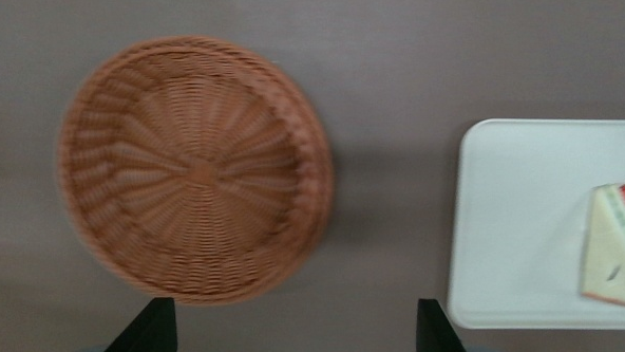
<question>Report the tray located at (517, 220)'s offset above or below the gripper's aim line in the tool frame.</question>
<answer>Down 0.061 m.</answer>
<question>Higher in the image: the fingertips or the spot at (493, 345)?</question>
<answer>The fingertips.</answer>
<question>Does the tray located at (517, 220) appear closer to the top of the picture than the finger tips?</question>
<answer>Yes.</answer>
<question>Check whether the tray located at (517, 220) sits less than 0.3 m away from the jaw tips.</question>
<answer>No.</answer>
